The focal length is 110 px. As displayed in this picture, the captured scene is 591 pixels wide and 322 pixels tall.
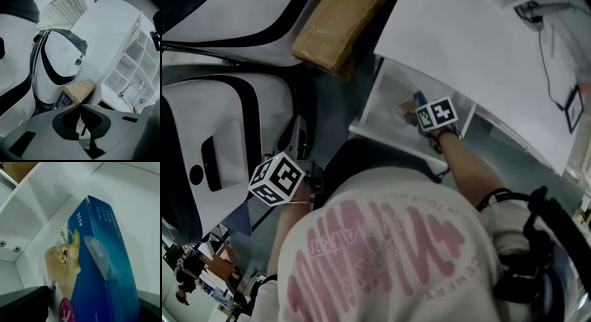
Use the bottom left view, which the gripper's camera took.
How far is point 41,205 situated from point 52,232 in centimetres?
5.1

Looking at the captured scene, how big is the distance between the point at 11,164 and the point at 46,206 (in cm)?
15.7

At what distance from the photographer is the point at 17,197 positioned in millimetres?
140

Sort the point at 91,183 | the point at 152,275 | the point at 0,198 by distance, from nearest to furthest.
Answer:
the point at 152,275 < the point at 91,183 < the point at 0,198

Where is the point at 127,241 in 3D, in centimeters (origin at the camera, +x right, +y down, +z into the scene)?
(5.9, 0.0, 12.9)

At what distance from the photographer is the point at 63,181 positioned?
0.549 ft

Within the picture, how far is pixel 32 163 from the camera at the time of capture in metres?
0.220

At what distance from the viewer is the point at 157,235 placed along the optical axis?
11.5cm

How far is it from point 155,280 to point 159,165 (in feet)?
0.504

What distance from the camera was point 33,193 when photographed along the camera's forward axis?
151 mm

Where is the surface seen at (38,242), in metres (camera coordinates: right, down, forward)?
(-0.077, 0.001, 0.194)

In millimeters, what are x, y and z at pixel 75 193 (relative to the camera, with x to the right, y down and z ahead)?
(-9, -91, 191)

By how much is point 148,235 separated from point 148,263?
0.034m

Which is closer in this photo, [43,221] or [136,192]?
[136,192]

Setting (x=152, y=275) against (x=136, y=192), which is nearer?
(x=152, y=275)

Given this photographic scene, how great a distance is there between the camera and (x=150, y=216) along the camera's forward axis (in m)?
0.124

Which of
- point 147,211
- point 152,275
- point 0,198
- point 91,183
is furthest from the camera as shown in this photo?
point 0,198

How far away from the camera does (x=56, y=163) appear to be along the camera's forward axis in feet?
0.465

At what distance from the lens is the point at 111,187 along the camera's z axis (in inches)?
6.35

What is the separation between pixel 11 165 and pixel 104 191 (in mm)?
225

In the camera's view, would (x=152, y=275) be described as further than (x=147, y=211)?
No

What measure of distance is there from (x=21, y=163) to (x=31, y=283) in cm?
26.5

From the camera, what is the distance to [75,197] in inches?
7.36
